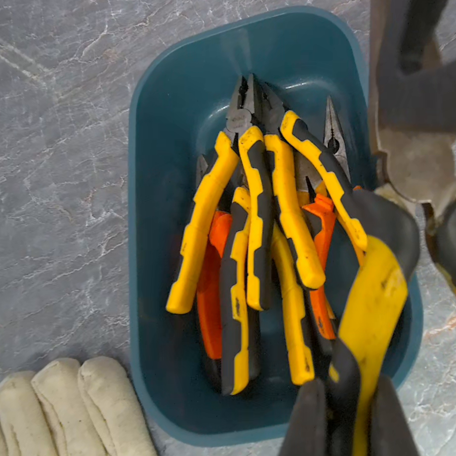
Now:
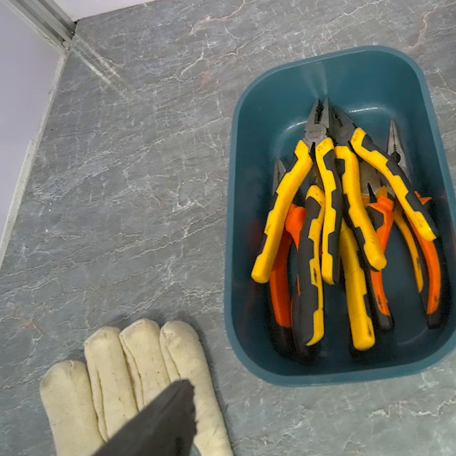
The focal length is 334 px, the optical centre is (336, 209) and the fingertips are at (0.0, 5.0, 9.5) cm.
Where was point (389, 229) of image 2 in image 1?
[330, 235]
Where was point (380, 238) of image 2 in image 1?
[318, 247]
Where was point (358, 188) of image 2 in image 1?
[292, 186]
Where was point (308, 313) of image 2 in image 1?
[229, 358]
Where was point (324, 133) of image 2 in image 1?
[249, 120]
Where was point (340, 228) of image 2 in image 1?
[271, 239]
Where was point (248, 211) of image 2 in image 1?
[165, 224]
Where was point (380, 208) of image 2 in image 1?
[317, 210]
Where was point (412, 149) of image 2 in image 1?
[355, 131]
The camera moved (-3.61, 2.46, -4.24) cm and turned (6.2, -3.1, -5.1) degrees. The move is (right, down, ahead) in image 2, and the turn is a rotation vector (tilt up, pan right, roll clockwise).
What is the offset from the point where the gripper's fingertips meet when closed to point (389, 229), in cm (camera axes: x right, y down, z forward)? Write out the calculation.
Same point in image 1: (330, 235)
Lens distortion: small
With the camera's turn undone = (330, 235) rotated by (-6.2, 3.1, 5.1) degrees = (344, 272)
Parallax in x = 344 - 389 = -45 px
Pixels from centre = 344 - 336 = 8 px
Depth = (focal length * move right - pixels from centre * move ahead) / parallax = (334 * (-3.61) - 8 * (-4.24)) / (-45) = (-1205.74 - (-33.92)) / (-45) = -1171.82 / (-45) = 26.0 cm
Right of the camera = (x - centre x) * depth / focal length = (389 - 336) * 26.0 / 334 = 4.1 cm
Down from the camera = (y - centre y) * depth / focal length = (229 - 209) * 26.0 / 334 = 1.6 cm
Offset = (right, down, depth) - fingertips = (4.1, 1.6, 26.0) - (0.0, 5.0, 9.5) = (4.1, -3.4, 16.5) cm
Is that point where the fingertips would close? no
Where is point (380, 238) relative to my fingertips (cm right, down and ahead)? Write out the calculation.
Same point in image 1: (318, 247)
Lens distortion: small
With the camera's turn undone = (318, 247) rotated by (-6.2, 3.1, 5.1) degrees = (331, 283)
Parallax in x = 331 - 380 = -49 px
Pixels from centre = 331 - 336 = -5 px
Depth = (focal length * move right - pixels from centre * move ahead) / parallax = (334 * (-3.61) - (-5) * (-4.24)) / (-49) = (-1205.74 - 21.2) / (-49) = -1226.94 / (-49) = 25.0 cm
Right of the camera ≈ 3.3 cm
Down from the camera ≈ 2.0 cm
Offset = (right, down, depth) - fingertips = (3.3, 2.0, 25.0) - (0.0, 5.0, 9.5) = (3.3, -3.0, 15.5) cm
Is that point where the fingertips would close? no
